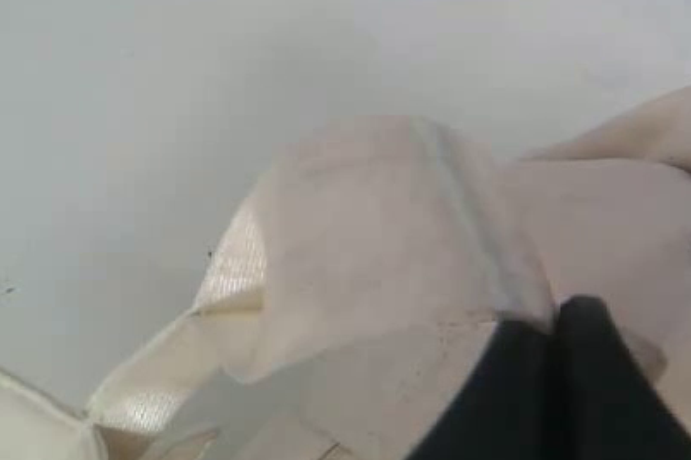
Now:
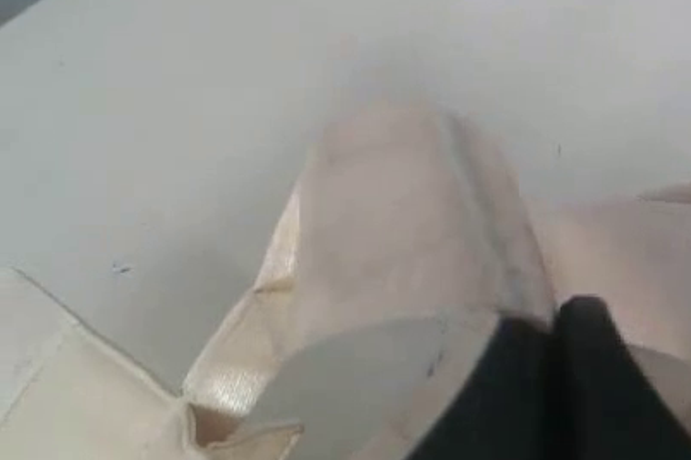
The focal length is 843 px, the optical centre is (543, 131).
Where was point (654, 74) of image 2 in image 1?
[538, 47]
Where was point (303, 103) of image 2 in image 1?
[185, 106]
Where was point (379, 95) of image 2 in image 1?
[264, 91]
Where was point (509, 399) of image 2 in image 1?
on the gripper
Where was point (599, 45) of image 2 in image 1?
[483, 23]
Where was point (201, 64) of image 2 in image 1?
[75, 75]
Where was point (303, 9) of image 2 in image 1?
[178, 11]
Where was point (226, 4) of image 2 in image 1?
[96, 12]
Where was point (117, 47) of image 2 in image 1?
out of view
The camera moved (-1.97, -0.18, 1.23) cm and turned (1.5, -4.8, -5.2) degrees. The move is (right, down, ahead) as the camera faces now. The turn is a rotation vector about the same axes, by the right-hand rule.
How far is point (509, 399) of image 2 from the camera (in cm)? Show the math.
In image 1: it moves with the camera, so can't triangulate
Depth ~ 8.7 cm
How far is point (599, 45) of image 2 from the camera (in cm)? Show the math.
In image 1: (483, 23)
Lens distortion: small
Corrected for the turn = (483, 23) rotated by (-1.5, 4.8, 5.2) degrees = (563, 44)
Parallax in x = 563 - 599 = -36 px
Pixels from centre = 563 - 543 = 20 px
Depth = (focal length * move right - pixels from centre * move ahead) / parallax = (843 * (-1.97) - 20 * 1.23) / (-36) = (-1660.71 - 24.6) / (-36) = -1685.31 / (-36) = 46.8 cm
